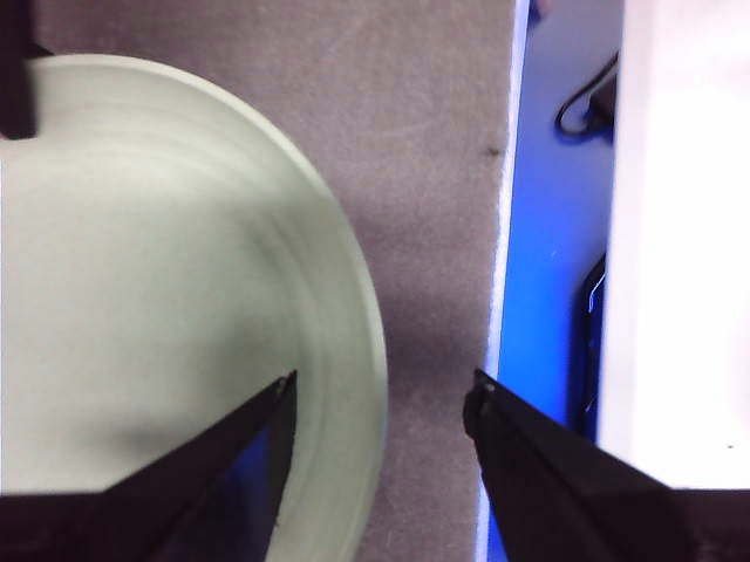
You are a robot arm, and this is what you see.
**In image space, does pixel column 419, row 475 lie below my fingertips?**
Yes.

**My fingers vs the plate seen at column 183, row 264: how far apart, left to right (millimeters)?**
Best guess: 76 millimeters to the left.

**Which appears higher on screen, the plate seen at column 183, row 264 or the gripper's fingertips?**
The plate seen at column 183, row 264 is higher in the photo.

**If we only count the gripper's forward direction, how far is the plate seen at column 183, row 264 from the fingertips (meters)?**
0.077 meters in the pointing direction.

